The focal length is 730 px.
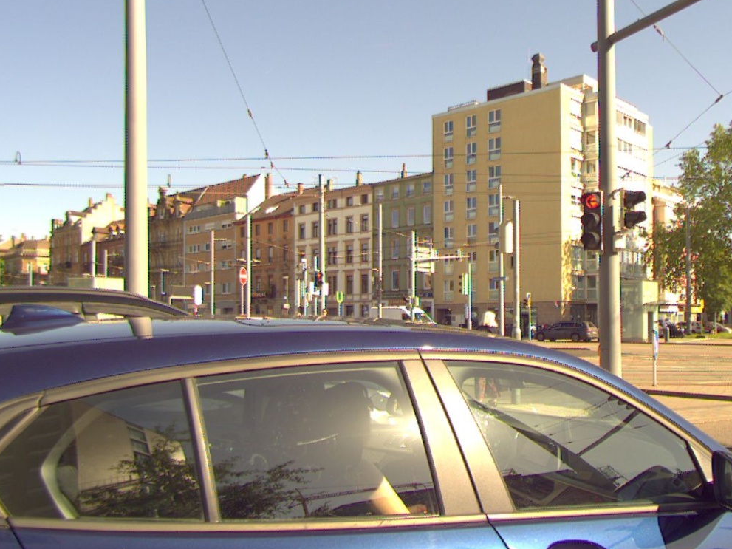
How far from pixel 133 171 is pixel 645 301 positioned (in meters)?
47.8

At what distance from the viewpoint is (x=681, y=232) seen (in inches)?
2623

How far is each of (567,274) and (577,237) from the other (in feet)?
198

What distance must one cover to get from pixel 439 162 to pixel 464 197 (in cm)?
502

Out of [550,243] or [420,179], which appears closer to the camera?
[550,243]

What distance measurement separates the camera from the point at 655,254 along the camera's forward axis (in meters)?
63.9

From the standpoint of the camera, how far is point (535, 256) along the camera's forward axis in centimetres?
6872

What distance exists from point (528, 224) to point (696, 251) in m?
15.4

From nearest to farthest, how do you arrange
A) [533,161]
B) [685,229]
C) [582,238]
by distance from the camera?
[582,238] → [685,229] → [533,161]

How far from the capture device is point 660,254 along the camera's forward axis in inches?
2495

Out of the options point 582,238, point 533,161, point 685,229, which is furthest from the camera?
point 533,161

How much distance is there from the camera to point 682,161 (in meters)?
69.6

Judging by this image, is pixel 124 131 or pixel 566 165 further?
pixel 566 165

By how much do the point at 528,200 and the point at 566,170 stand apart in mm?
4410

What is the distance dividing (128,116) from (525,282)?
63.3 meters

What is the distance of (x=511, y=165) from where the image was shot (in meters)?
71.1

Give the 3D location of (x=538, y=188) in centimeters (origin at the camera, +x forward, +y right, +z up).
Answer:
(6887, 1646, 778)

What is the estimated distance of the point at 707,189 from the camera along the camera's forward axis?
67.5 m

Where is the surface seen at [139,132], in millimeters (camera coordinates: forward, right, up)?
(8797, -2640, 1593)

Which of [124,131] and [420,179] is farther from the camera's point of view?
[420,179]

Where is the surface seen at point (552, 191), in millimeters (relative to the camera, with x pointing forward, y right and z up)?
(67764, 17547, 7467)

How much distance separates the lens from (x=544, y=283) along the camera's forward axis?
223 ft

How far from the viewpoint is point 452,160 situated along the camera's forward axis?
7647cm
